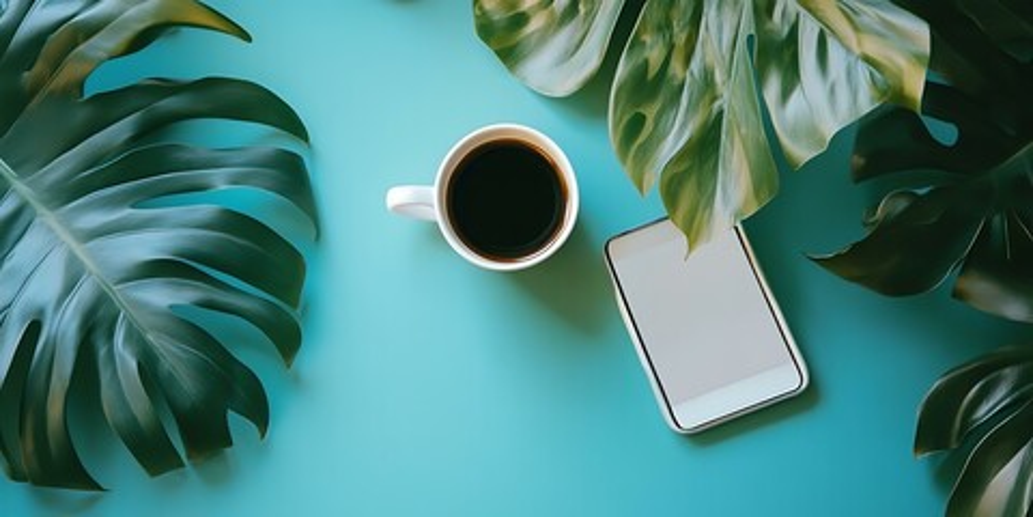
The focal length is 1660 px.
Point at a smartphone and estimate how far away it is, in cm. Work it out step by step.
Location: (702, 326)
Opposite edges: (635, 229), (760, 406)
Span in the image = √((760 − 635)² + (406 − 229)²) = 217 px
True span ≈ 13.8 cm
Depth = focal length × true span / span in the image = 1660 × 13.8 / 217 = 105.6 cm
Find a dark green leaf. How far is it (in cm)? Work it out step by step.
Location: (915, 242)
Opposite edges: (846, 278), (991, 199)
Span in the image = √((991 − 846)² + (278 − 199)²) = 165 px
True span ≈ 9.9 cm
Depth = focal length × true span / span in the image = 1660 × 9.9 / 165 = 99.6 cm
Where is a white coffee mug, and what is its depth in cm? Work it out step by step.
Location: (498, 197)
Opposite edges: (388, 201), (577, 194)
Span in the image = √((577 − 388)² + (201 − 194)²) = 189 px
True span ≈ 12.0 cm
Depth = focal length × true span / span in the image = 1660 × 12.0 / 189 = 105.4 cm
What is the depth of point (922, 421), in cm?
102.5
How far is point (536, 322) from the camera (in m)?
1.076
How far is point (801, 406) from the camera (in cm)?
106.5
